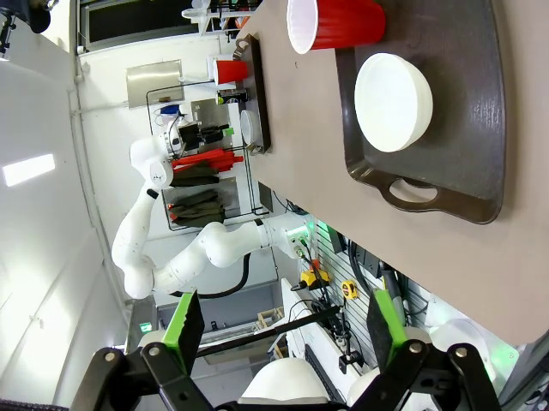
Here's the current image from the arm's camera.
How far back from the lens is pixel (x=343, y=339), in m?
0.988 m.
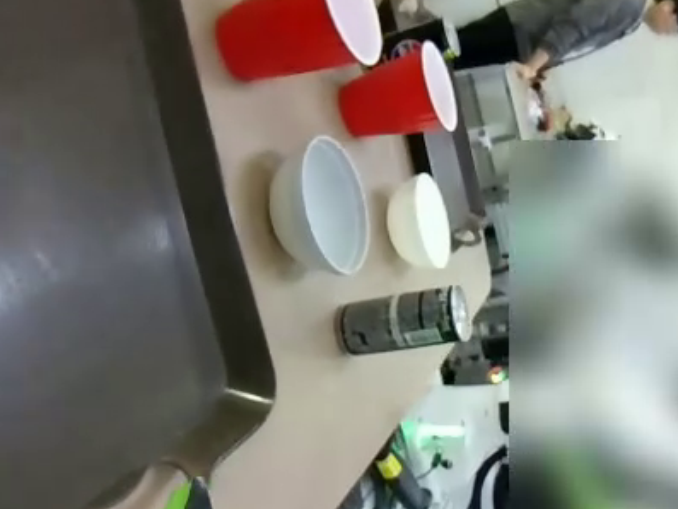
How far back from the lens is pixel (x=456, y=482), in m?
1.078 m.
